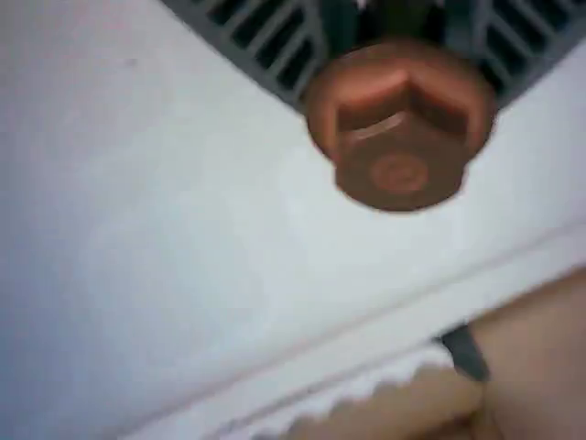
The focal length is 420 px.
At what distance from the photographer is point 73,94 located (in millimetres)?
282

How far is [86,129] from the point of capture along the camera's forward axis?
283 mm

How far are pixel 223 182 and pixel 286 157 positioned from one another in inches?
1.80

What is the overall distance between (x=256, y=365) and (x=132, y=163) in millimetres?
161

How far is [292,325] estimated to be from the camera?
284mm

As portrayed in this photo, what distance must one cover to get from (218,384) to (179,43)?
231 mm

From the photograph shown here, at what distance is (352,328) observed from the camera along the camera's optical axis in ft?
0.92

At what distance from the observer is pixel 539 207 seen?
0.26 meters

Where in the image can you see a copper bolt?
[398,128]

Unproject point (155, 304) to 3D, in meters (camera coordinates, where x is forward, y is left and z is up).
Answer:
(0.290, 0.089, -0.063)

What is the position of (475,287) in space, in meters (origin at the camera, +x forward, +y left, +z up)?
(0.269, -0.124, -0.047)

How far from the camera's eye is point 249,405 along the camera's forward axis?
0.940 ft

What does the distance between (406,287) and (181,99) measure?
19.4 centimetres

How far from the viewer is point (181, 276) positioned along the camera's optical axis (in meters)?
0.29

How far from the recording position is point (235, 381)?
0.944 ft
